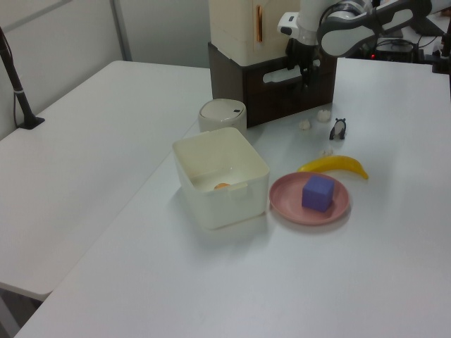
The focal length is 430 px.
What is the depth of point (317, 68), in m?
1.204
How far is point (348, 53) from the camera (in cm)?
101.9
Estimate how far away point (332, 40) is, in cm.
99.7
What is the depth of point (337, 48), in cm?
100.7
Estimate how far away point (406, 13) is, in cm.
90.2
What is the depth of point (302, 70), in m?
1.236
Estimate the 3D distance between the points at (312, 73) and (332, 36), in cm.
21.6
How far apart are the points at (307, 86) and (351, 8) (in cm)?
30.3
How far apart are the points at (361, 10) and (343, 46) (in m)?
0.103
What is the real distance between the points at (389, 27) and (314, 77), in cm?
30.8
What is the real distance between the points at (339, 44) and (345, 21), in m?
0.052
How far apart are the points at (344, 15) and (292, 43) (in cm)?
27.9
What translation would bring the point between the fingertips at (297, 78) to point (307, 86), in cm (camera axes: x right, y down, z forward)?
2.5, 3.4, -4.1
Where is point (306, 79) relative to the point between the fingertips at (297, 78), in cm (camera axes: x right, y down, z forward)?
1.5, 1.7, -6.9
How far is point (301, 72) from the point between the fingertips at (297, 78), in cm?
7.3
